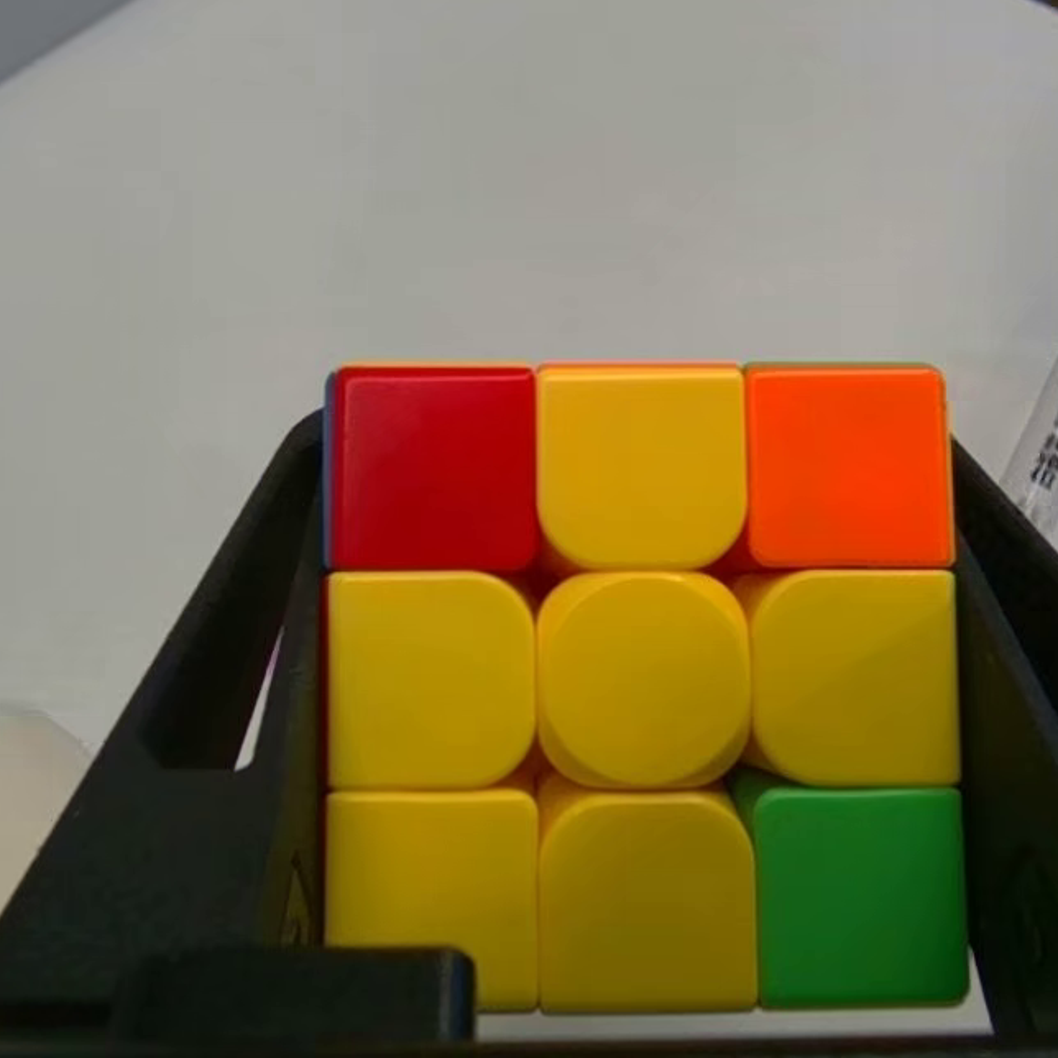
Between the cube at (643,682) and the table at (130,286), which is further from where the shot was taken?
The table is the more distant one.
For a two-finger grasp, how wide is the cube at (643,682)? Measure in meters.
It measures about 0.019 m.
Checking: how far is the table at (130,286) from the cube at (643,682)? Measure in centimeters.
That's roughly 27.6 cm.
